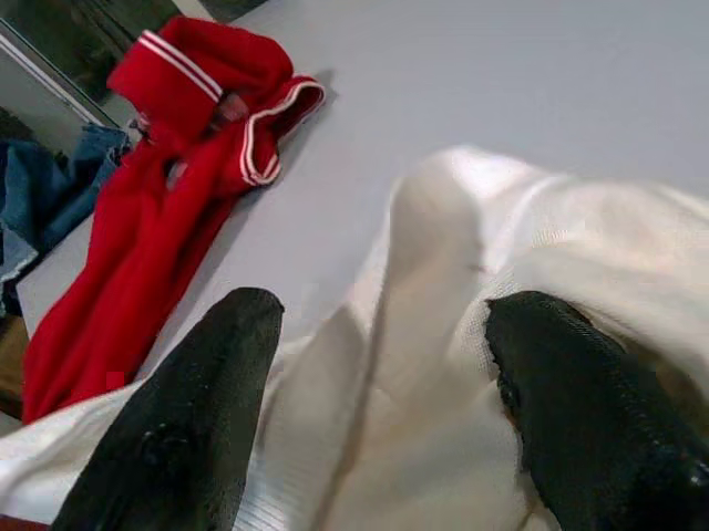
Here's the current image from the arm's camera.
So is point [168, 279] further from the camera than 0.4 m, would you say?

Nope.

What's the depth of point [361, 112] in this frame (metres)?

0.291 m.

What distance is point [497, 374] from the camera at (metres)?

0.101 m.

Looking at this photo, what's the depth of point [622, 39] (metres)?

0.184 m.

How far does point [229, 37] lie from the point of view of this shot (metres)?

0.318 m.

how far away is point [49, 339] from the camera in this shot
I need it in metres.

0.288 m.

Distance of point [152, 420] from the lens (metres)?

0.062 m.

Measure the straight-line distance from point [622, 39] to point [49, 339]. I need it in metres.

0.358 m.

